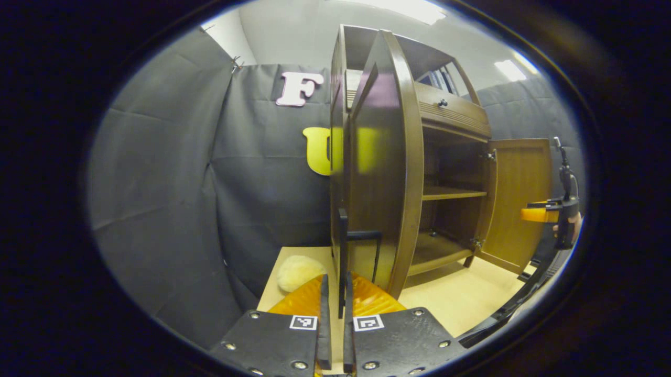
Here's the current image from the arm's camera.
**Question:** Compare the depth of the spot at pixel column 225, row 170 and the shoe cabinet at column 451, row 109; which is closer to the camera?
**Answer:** shoe cabinet at column 451, row 109

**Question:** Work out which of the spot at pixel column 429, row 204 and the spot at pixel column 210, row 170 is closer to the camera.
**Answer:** spot at pixel column 210, row 170

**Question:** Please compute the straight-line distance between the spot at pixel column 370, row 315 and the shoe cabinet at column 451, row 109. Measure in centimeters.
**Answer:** 61.6

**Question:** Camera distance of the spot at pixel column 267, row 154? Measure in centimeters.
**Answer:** 83.9

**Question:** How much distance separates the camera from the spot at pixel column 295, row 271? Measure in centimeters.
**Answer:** 47.0

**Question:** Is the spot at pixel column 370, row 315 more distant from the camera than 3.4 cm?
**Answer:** Yep.

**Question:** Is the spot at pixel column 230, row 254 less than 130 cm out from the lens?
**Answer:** Yep.

